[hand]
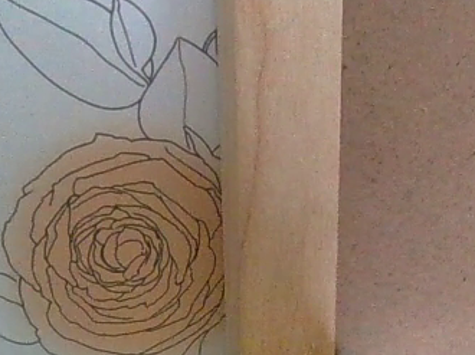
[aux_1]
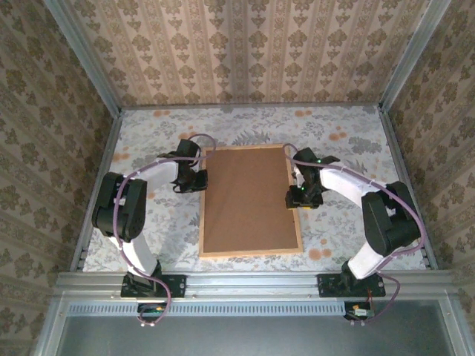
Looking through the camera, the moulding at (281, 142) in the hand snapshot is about 0.084 meters away.
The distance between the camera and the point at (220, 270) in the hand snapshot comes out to 0.097 meters.
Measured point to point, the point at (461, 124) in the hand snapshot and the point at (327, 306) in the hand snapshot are 0.040 meters apart.
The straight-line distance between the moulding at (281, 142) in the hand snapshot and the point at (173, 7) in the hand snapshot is 0.026 meters.
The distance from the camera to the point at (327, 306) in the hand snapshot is 0.090 meters.
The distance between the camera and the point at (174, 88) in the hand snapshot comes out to 0.089 meters.
